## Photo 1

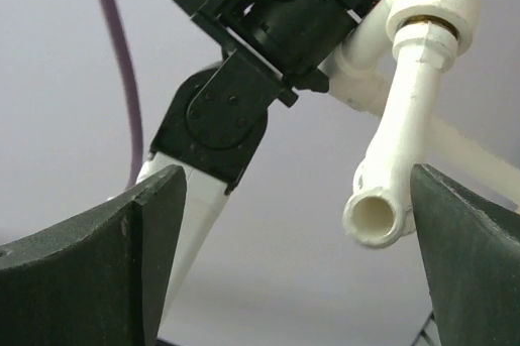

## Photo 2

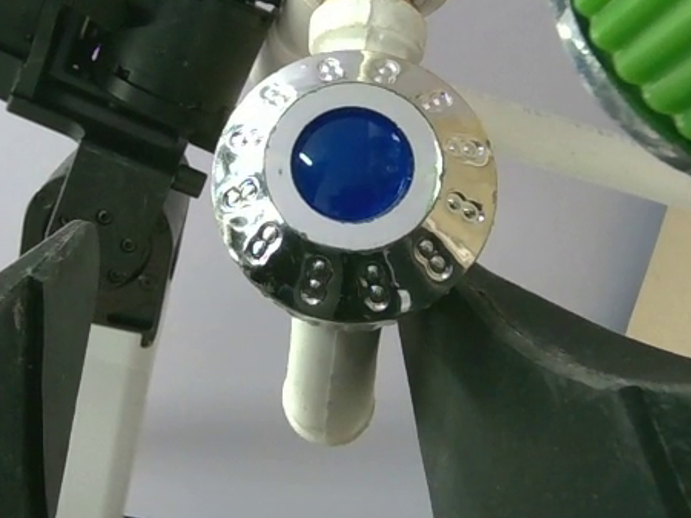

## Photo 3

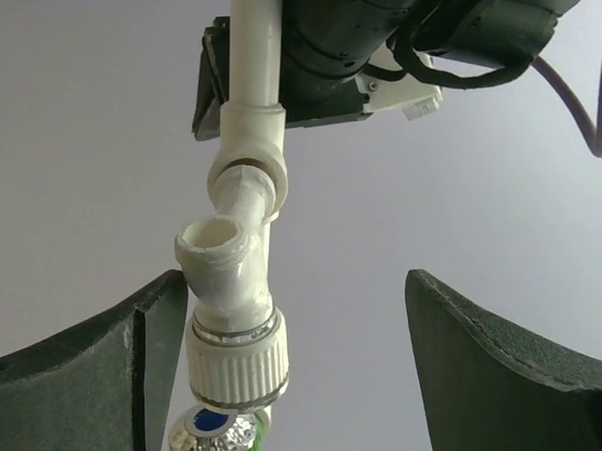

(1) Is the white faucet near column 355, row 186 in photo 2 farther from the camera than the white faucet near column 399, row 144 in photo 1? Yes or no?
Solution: no
